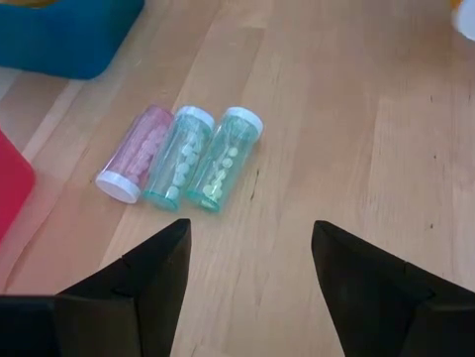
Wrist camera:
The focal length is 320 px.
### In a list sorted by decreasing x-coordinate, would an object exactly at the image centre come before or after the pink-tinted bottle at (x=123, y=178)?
before

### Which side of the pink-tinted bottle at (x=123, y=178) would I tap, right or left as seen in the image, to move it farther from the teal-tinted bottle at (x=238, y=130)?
right

